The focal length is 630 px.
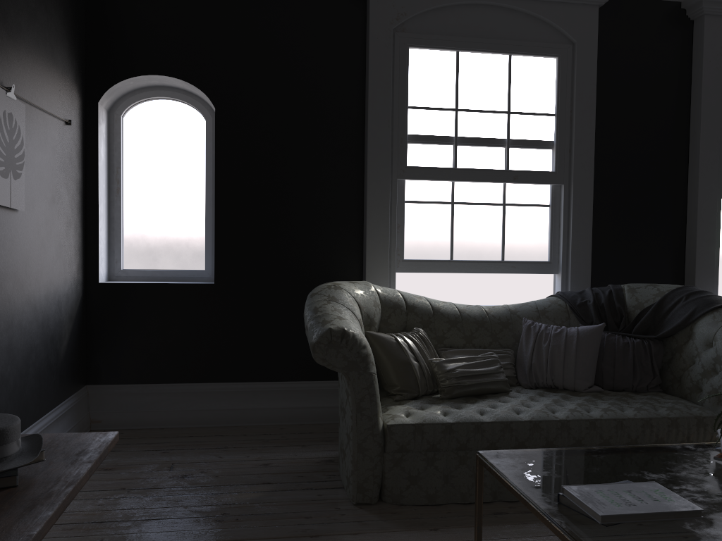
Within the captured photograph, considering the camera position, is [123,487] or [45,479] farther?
[123,487]

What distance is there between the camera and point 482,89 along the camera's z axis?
16.0 ft

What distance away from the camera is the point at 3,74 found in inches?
122

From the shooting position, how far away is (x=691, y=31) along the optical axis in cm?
524

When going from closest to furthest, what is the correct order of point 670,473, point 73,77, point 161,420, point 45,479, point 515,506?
point 45,479 → point 670,473 → point 515,506 → point 73,77 → point 161,420

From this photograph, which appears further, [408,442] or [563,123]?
[563,123]

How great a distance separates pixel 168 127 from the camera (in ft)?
16.2

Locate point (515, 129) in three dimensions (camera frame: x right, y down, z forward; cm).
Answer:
(122, -121, 495)

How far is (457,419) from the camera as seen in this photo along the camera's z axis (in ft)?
11.1

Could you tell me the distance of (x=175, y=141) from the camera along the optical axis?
495 cm

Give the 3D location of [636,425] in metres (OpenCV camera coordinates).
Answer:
(1.54, 0.79, 3.49)

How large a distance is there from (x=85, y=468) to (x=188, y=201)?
355 cm

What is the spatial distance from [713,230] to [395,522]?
384cm

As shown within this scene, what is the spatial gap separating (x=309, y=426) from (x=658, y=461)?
2920 millimetres

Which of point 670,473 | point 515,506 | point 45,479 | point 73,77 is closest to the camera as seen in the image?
point 45,479

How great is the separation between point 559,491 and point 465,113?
11.5 feet

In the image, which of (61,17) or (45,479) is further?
(61,17)

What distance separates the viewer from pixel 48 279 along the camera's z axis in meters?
3.77

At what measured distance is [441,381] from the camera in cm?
379

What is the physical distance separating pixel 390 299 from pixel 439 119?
1.57 metres

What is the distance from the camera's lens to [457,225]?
4.96 meters

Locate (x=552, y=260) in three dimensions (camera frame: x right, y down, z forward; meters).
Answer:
(1.55, -0.18, 5.07)

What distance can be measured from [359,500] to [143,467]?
1424 millimetres
